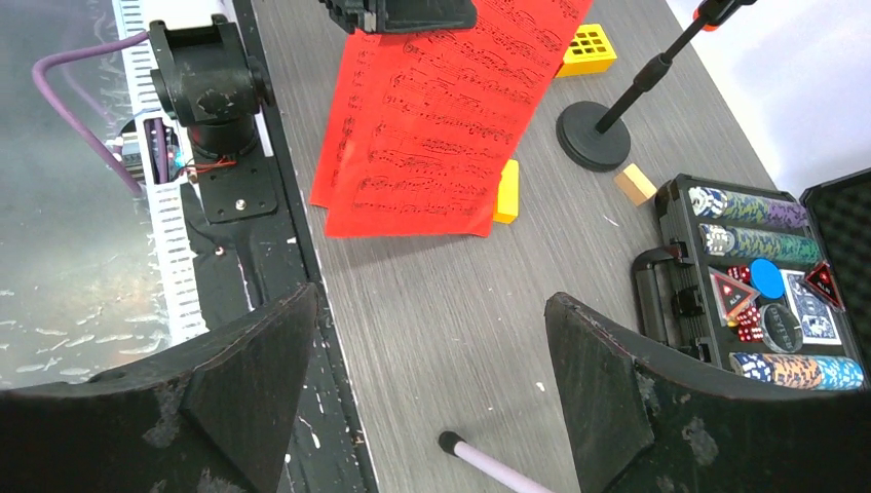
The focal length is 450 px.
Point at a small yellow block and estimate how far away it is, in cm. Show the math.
Position in the image: (630, 180)
Edges: (622, 170), (648, 199)
Apparent size = sqrt((648 - 622)^2 + (199 - 170)^2) = 39 px
True size ≈ 5.1 cm
Distance from the camera = focal length * true size / apparent size = 450 * 5.1 / 39 = 58.8 cm
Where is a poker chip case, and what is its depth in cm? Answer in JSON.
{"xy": [693, 331], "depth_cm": 50.8}
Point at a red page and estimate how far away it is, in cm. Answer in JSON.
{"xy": [458, 82], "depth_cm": 34.2}
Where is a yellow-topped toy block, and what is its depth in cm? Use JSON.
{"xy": [588, 59], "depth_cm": 63.5}
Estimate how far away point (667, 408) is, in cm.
7.2
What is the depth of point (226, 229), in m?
0.45
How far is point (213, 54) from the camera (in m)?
0.36
